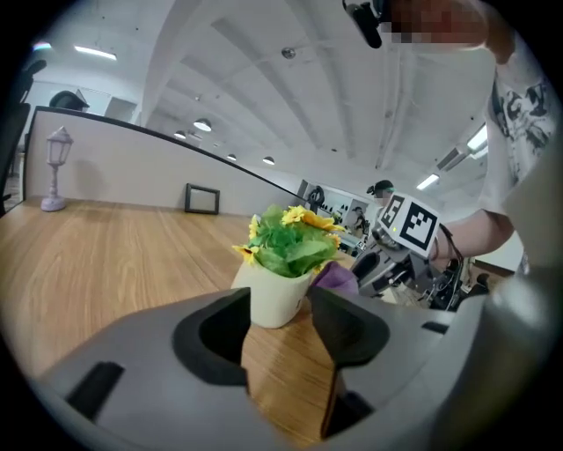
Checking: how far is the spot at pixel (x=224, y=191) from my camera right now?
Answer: It's 60.1 centimetres away.
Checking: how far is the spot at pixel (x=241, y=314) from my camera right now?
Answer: It's 7.5 centimetres away.
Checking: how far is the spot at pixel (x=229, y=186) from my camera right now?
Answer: It's 60.9 centimetres away.
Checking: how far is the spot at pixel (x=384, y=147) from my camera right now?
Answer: It's 321.0 centimetres away.
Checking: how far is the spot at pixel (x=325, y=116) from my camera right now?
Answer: It's 315.5 centimetres away.
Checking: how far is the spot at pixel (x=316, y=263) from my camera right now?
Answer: It's 16.7 centimetres away.
